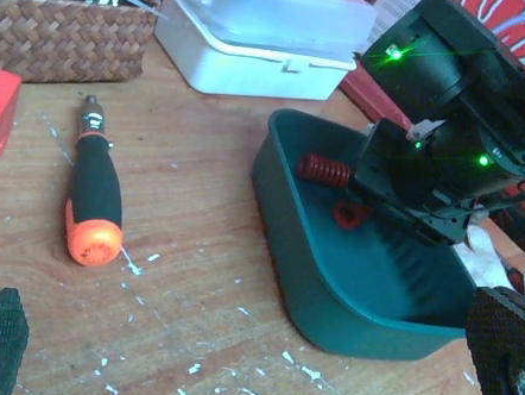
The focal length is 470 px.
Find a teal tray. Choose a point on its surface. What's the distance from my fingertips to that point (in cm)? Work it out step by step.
Where the fingertips would meet: pixel (245, 310), depth ≈ 9.5 cm
Teal tray: pixel (372, 293), depth ≈ 41.5 cm
Ahead = object depth - fingertip depth = 41.5 - 9.5 = 32.0 cm
Right of the fingertips ≈ 11.6 cm
Down from the fingertips ≈ 9.7 cm
Distance = sqrt(ahead^2 + right^2 + down^2) = sqrt(32.0^2 + 11.6^2 + 9.7^2) = 35.4 cm
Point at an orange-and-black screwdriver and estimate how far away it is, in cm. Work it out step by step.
Pixel: (93, 207)
Edge pixels: (73, 180), (118, 180)
Size in the image = 118 - 73 = 45 px
Physical size ≈ 3.1 cm
Distance from the camera = focal length * physical size / size in the image = 470 * 3.1 / 45 = 32.4 cm
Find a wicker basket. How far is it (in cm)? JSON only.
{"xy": [39, 39], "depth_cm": 39.0}
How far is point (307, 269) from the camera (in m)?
0.329
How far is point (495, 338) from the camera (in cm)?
8.4
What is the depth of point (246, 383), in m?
0.297
